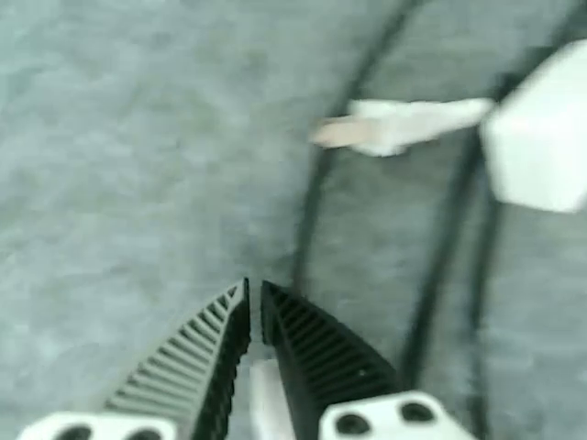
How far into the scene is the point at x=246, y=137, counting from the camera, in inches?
The point at x=246, y=137 sits about 5.2 in away.
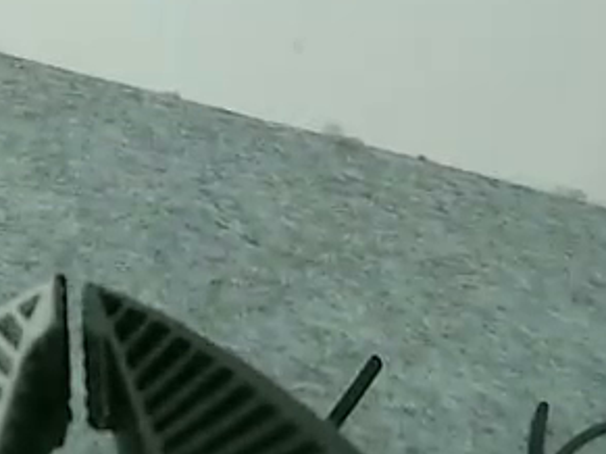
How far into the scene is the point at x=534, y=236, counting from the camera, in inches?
The point at x=534, y=236 sits about 17.7 in away.
